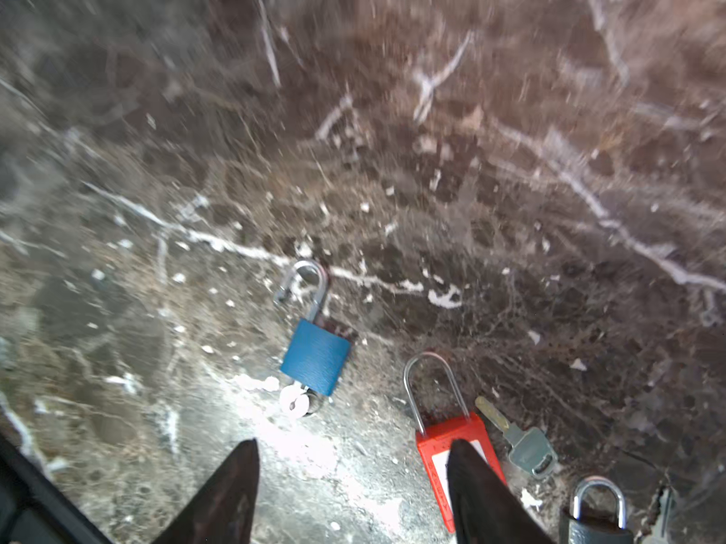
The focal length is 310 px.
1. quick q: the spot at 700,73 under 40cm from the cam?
yes
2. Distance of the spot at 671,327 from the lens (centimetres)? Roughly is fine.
roughly 18cm
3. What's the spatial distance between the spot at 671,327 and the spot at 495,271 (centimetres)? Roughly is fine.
roughly 10cm
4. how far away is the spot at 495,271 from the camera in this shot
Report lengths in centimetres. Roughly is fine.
roughly 20cm
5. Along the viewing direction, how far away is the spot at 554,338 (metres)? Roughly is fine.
roughly 0.19m
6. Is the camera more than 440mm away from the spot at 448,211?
no
